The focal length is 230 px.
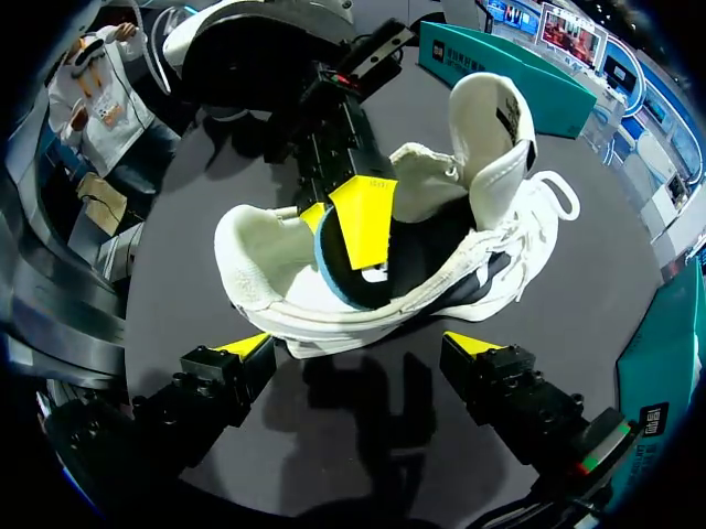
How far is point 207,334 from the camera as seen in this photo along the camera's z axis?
7.20 inches

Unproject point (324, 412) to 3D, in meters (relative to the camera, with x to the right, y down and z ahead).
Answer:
(-0.026, 0.125, 0.152)

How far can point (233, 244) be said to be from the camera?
0.089m

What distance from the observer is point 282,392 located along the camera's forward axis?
16.0 centimetres

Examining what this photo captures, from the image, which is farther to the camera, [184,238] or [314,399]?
[184,238]

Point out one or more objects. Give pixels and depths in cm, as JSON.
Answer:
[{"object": "shoe", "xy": [277, 299], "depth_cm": 9.9}, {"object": "insole", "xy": [328, 266], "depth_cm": 9.8}]

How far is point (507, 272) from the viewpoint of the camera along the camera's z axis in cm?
15.0

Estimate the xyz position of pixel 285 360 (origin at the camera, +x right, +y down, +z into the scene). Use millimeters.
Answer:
(-60, 89, 173)

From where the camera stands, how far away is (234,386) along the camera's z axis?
0.065 metres

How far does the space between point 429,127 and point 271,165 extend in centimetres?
23.8

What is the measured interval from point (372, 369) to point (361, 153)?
153mm

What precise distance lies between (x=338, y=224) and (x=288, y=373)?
0.137 meters

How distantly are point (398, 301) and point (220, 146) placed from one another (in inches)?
15.69

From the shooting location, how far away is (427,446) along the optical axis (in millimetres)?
133

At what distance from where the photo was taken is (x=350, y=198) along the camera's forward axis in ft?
0.312

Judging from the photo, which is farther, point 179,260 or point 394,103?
point 394,103

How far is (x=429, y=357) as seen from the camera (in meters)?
0.169

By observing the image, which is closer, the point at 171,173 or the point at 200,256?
the point at 200,256
